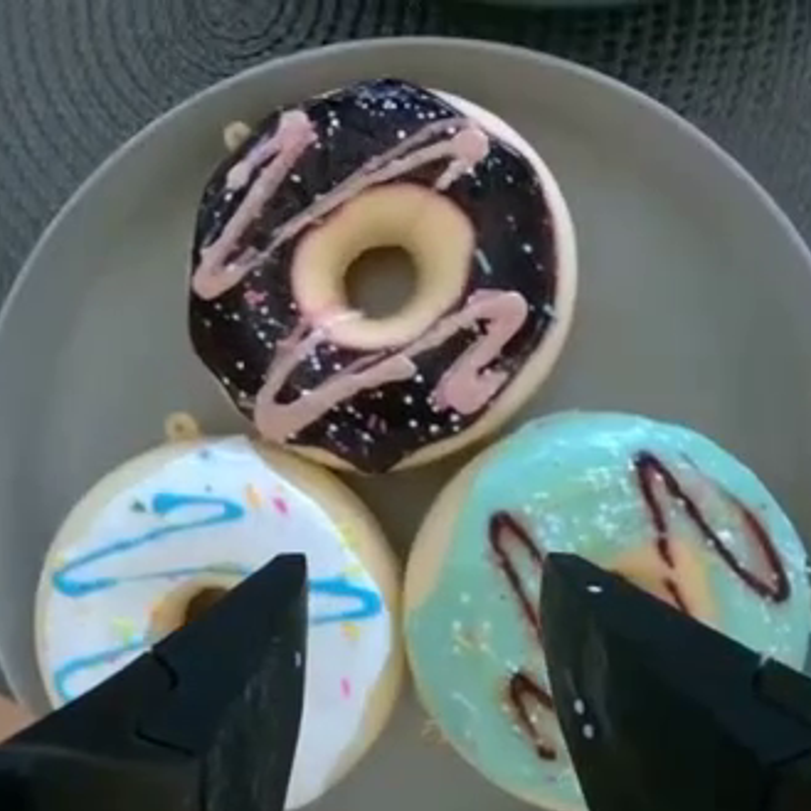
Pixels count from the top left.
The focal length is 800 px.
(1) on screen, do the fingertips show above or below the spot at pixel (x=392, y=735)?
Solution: above
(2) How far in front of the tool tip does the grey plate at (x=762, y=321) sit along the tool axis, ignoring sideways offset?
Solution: 75 mm
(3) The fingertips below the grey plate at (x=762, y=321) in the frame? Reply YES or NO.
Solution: YES
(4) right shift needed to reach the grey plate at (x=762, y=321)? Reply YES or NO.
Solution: YES
